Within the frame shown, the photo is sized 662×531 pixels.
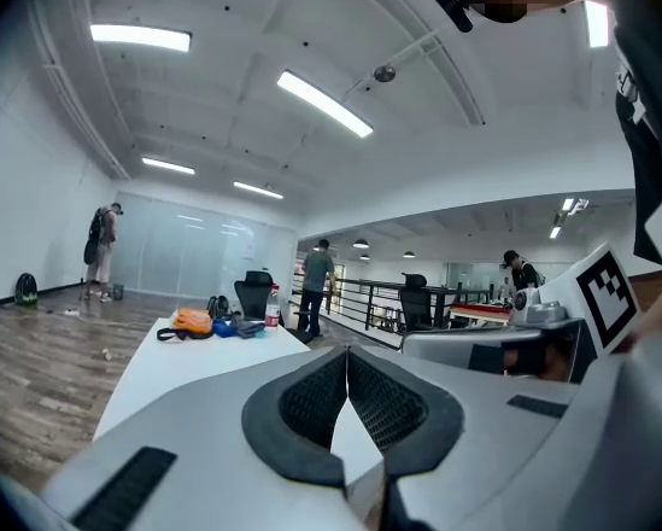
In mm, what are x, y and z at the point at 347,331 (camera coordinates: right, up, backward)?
(341, -1392, -3713)

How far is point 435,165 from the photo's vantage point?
2.488 meters

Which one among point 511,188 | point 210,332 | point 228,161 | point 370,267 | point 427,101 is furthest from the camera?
point 370,267

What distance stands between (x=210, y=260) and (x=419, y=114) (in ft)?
18.786

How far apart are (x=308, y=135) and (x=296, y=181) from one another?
5.973 feet

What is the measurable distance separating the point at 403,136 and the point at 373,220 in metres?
1.796

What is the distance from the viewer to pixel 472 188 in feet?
6.584

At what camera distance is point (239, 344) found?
2.173ft

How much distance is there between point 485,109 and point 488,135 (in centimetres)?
41.2

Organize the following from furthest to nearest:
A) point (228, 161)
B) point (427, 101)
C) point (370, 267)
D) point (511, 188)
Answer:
point (370, 267) > point (228, 161) > point (427, 101) > point (511, 188)

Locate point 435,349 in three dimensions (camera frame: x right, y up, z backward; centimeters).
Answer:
(7.4, -6.1, -11.2)

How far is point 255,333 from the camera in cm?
75.1

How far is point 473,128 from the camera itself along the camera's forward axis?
1902mm

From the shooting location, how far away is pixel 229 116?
279.4 cm

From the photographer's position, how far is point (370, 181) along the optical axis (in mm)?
3698

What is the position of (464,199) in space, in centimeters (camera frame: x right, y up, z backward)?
(189.8, 93.5, -210.3)

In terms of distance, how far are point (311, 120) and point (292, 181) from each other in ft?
7.663

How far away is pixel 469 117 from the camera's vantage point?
1760 millimetres

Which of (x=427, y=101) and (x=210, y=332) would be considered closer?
(x=210, y=332)

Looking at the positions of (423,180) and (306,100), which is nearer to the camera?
(306,100)

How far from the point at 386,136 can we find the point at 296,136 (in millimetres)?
1922

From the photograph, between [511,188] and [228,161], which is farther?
[228,161]

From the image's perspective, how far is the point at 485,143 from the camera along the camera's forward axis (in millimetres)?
1785
